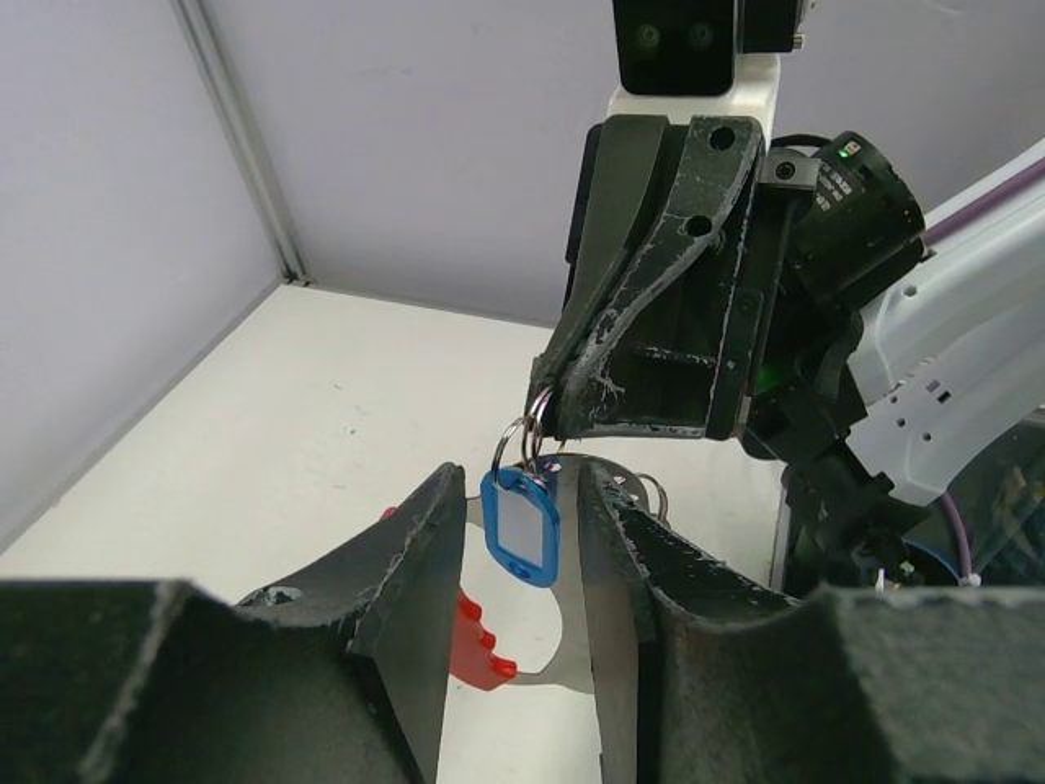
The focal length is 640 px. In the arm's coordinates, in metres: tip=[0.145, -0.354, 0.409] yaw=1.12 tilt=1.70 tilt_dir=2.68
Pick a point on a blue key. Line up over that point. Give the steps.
Blue key: at (520, 515)
Going straight down, the gripper lands at: (525, 488)
Gap right in the picture ≈ -0.001 m
Gap up in the picture ≈ -0.003 m
Picture right, in the arm's axes = (cos(yaw), sin(yaw)) = (cos(1.12), sin(1.12)) = (0.436, 0.900)
Picture up, in the arm's axes = (-sin(yaw), cos(yaw)) = (-0.900, 0.436)
Move = gap right × picture right + gap up × picture up = -0.001 × (0.436, 0.900) + (-0.003) × (-0.900, 0.436) = (0.002, -0.002) m
New position = tip + move = (0.145, -0.354) + (0.002, -0.002) = (0.147, -0.356) m
Length of the move = √(0.002² + (-0.002)²) = 0.003 m
Lined up to begin with (within 0.02 m)? 0.003 < 0.02, so yes
